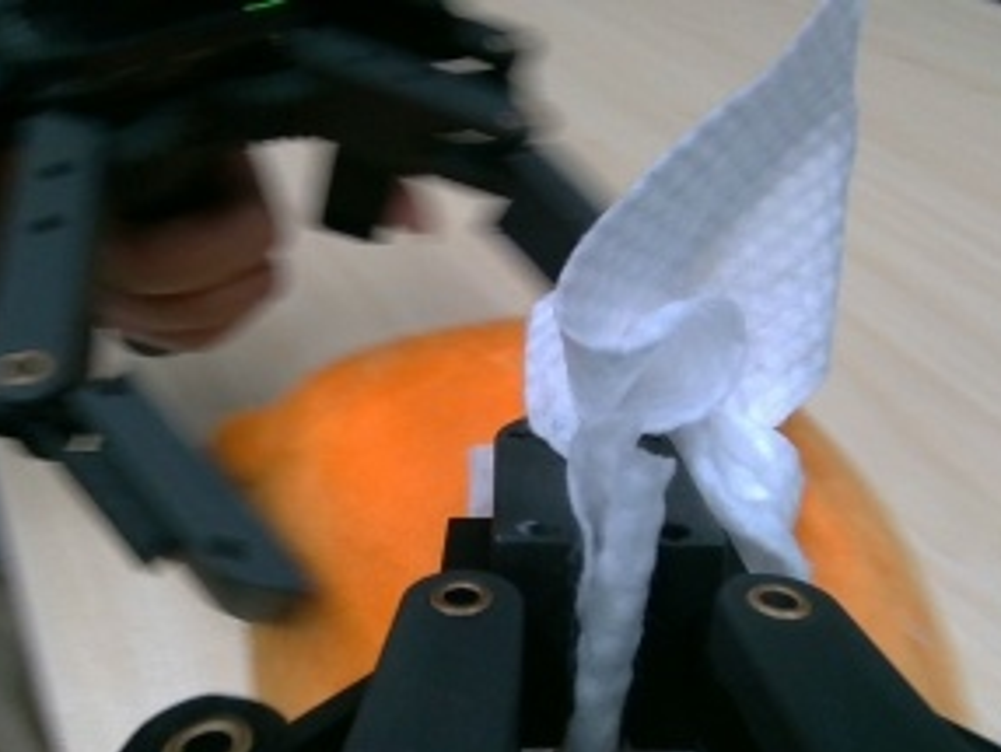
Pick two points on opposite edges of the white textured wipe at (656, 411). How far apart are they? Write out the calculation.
Actual size: about 3.3 cm
Edges: (527, 398), (778, 425)
Size in the image = sqrt((778 - 527)^2 + (425 - 398)^2) = 252 px
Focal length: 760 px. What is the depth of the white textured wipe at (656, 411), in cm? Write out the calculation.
Distance from the camera = focal length * actual size / size in the image = 760 * 3.3 / 252 = 10.0 cm
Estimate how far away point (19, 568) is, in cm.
22.1
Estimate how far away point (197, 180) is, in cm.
16.3
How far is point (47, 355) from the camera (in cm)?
10.5
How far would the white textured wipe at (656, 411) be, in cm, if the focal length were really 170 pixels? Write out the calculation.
Distance from the camera = focal length * actual size / size in the image = 170 * 3.3 / 252 = 2.2 cm
